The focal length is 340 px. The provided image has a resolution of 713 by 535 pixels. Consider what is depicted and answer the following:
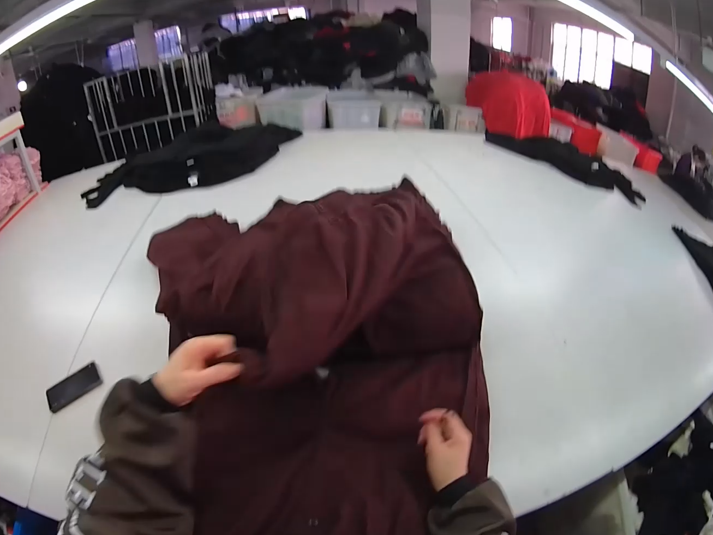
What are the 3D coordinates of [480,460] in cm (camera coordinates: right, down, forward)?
(20.7, 29.1, 43.7)

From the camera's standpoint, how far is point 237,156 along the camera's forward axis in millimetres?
1413

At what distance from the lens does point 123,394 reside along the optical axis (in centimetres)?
28.4

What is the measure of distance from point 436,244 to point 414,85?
16.841 feet

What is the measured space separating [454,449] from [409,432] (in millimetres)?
78

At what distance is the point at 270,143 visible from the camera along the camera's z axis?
1590 mm

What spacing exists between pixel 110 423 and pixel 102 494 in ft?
0.296

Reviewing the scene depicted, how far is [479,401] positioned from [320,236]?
1.252 ft

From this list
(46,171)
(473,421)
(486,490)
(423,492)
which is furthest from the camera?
(46,171)

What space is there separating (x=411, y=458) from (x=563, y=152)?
2.157 m

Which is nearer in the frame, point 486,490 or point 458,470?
point 486,490

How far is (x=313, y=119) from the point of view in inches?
159.10

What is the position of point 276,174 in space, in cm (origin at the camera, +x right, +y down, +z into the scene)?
(-34.2, -41.4, 141.2)

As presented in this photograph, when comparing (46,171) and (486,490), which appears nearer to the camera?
(486,490)

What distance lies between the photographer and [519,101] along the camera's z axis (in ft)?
13.724

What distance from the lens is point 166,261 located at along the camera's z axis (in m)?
0.712

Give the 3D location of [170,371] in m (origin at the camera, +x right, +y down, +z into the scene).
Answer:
(-0.207, 0.117, 0.324)

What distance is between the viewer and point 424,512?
0.354m

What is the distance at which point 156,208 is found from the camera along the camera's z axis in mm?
1208

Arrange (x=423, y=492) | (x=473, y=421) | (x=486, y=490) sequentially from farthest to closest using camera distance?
(x=473, y=421)
(x=423, y=492)
(x=486, y=490)

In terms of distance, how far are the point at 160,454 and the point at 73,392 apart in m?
0.490

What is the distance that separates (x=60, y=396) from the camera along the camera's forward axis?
49.3cm
